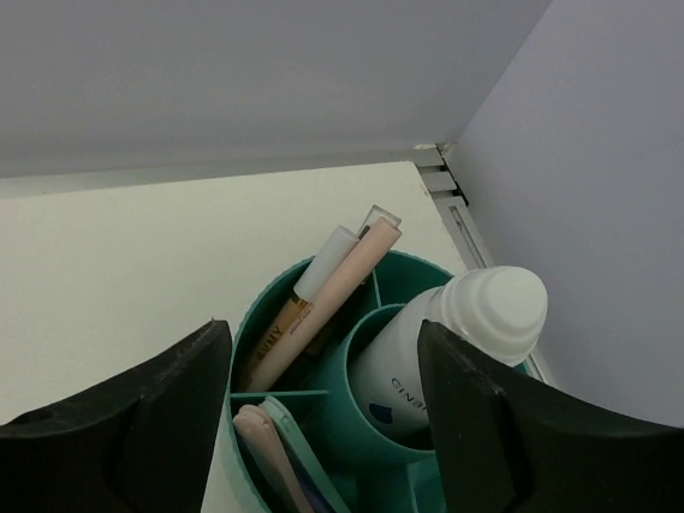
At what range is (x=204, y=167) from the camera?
36.9cm

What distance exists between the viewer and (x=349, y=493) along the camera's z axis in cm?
24.0

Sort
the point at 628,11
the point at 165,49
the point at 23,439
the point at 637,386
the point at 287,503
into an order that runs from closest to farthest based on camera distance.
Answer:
the point at 23,439, the point at 287,503, the point at 165,49, the point at 628,11, the point at 637,386

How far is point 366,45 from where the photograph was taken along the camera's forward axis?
334 mm

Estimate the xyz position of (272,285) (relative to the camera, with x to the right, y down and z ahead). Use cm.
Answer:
(-3.3, 1.3, 21.9)

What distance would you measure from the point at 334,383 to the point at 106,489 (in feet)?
0.424

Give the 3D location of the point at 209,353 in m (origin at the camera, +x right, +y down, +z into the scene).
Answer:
(-0.036, 0.026, 0.126)

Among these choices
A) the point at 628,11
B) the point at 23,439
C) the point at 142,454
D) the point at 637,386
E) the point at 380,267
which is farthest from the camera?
the point at 637,386

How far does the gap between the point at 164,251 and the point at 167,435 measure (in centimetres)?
23.8

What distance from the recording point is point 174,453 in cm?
9.7

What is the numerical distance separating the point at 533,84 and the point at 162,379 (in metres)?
0.384

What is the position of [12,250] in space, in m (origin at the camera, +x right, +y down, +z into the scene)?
(-0.204, -0.004, 0.282)

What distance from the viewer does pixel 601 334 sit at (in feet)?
1.175

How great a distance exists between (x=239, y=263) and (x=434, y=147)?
244mm

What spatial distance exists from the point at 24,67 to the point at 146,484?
276 millimetres

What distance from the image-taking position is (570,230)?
37.2cm

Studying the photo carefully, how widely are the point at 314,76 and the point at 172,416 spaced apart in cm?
29.7

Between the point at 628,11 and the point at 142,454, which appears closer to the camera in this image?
the point at 142,454

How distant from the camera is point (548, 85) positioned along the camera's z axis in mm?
372

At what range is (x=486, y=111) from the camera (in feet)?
1.427

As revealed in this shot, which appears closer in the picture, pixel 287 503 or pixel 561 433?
pixel 561 433

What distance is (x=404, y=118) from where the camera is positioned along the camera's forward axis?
1.376ft

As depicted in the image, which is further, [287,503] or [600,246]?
[600,246]
